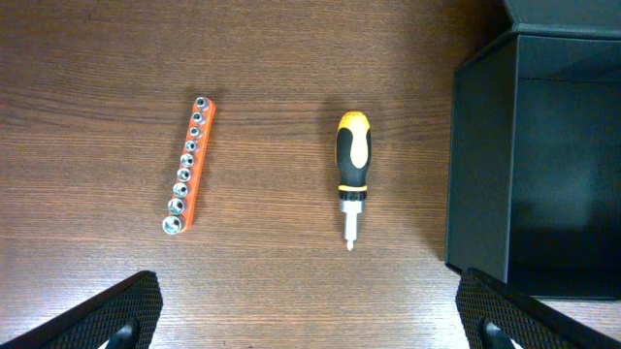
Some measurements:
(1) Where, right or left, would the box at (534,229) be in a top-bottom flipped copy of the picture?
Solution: Right
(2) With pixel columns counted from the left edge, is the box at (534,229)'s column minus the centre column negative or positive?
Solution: Positive
